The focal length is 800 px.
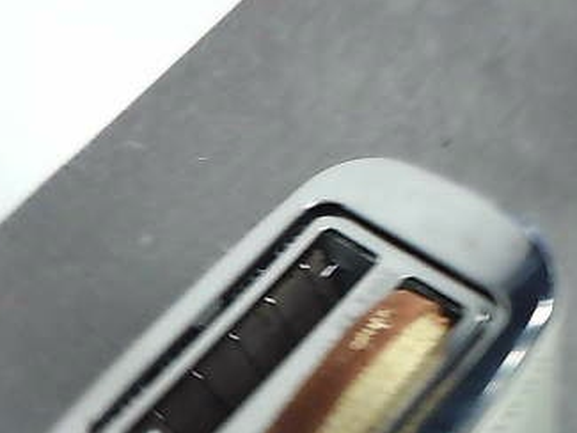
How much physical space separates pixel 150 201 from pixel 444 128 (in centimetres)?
25.5

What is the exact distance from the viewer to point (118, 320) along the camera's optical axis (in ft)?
2.087

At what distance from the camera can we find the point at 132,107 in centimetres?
78.2

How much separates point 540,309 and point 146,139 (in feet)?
1.576

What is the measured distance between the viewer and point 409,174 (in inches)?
16.13

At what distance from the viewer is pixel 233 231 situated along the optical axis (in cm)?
65.9

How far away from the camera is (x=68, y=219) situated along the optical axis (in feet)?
2.350

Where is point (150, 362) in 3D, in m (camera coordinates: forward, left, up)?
(0.383, 0.065, -0.069)

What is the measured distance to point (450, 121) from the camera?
0.673 m

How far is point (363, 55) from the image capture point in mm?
747

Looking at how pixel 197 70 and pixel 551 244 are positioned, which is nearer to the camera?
pixel 551 244

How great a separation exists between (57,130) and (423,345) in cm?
50.9

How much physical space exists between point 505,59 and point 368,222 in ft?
1.186

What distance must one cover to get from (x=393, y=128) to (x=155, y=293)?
0.782 feet

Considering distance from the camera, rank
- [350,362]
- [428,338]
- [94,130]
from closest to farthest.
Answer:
[350,362] < [428,338] < [94,130]

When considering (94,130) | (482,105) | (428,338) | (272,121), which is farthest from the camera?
(94,130)

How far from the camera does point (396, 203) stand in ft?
1.314

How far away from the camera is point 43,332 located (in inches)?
25.64

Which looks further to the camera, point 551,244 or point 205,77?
point 205,77

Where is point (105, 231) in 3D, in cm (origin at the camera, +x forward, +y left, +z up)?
(69.6, 15.1, -1.4)

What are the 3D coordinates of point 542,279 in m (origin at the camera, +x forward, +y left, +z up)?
(0.354, -0.115, -0.028)

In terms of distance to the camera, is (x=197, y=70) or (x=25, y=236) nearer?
(x=25, y=236)
